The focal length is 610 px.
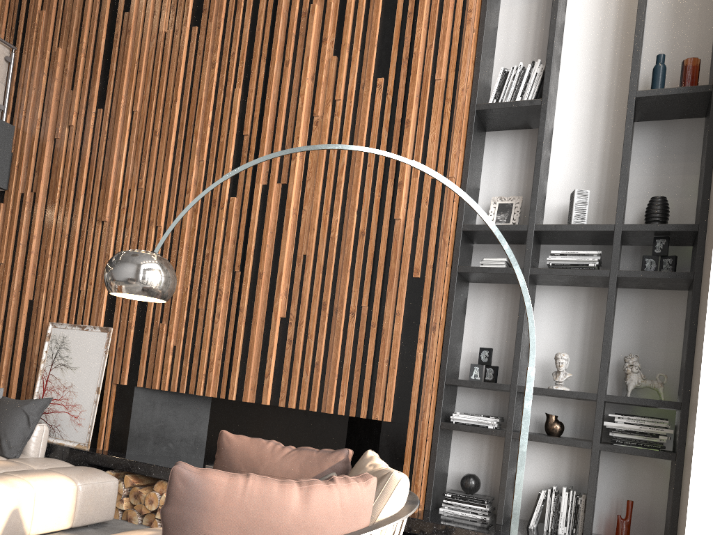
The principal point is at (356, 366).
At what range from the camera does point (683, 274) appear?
137 inches

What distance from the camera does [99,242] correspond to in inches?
203

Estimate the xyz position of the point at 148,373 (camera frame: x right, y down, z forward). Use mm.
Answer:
(-1640, 49, 4810)

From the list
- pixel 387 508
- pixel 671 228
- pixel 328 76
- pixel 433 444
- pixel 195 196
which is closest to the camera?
pixel 387 508

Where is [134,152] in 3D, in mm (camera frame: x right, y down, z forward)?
(-1849, -1783, 5066)

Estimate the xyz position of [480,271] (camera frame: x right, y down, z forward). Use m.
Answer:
(0.81, -0.62, 3.97)

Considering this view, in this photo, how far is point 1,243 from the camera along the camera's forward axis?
18.4 feet

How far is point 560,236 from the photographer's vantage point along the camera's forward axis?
391 cm

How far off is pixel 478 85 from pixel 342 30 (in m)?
1.09

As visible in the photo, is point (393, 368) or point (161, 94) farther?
point (161, 94)

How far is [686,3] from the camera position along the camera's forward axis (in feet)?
12.8

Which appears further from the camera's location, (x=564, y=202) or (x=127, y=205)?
(x=127, y=205)

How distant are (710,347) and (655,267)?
2.59 feet

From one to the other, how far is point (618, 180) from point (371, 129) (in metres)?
1.68

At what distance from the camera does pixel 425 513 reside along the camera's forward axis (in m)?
3.86

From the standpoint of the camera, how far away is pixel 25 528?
376cm

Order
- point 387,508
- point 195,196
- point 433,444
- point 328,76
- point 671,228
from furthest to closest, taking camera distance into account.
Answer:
1. point 195,196
2. point 328,76
3. point 433,444
4. point 671,228
5. point 387,508

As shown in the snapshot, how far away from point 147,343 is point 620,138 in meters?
3.73

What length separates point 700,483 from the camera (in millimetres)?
3006

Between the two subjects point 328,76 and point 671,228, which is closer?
point 671,228

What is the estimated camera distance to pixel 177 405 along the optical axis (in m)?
5.01

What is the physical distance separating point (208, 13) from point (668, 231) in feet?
12.7

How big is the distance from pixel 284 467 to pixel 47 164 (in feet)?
13.5
